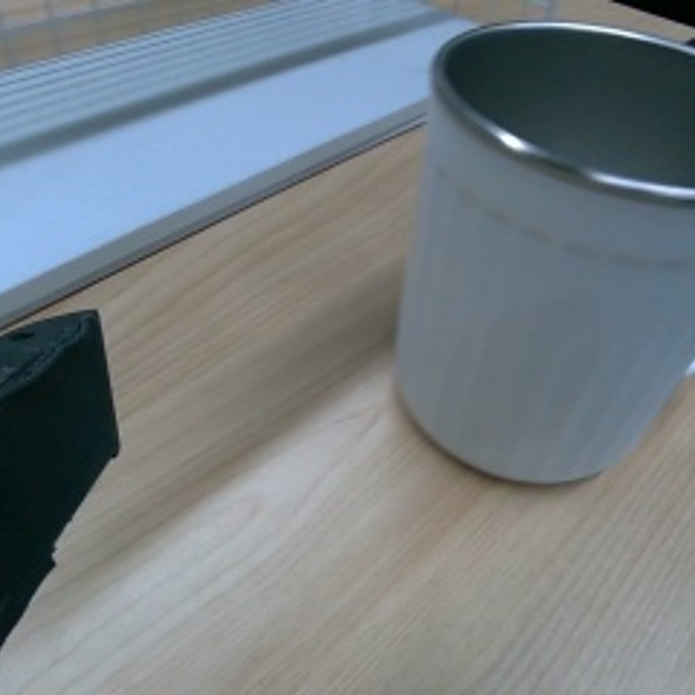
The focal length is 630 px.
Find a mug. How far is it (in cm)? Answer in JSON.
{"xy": [569, 322], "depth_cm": 14.0}
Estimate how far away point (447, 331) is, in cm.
16.4
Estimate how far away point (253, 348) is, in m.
0.22
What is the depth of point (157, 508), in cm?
17.3
